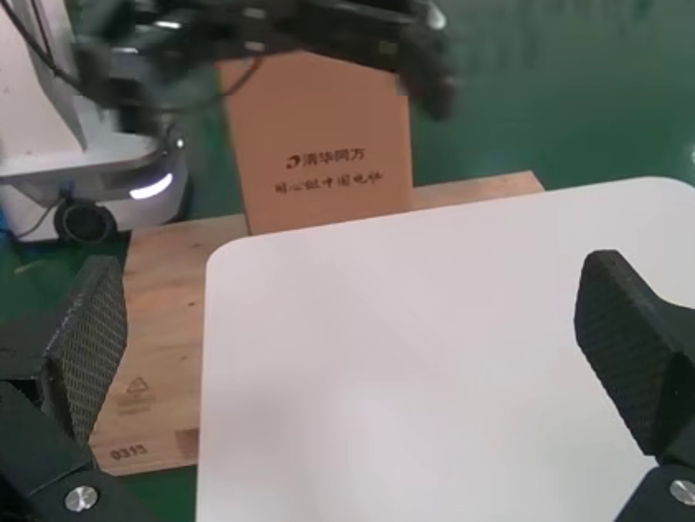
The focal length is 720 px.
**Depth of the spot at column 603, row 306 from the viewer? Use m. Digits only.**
0.14

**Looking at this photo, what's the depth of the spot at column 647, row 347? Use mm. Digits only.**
124

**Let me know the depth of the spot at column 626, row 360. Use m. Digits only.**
0.13

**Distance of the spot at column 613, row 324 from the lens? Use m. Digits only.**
0.14

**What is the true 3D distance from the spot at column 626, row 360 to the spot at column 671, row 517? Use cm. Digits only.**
6

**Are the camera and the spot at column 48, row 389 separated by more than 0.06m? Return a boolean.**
true

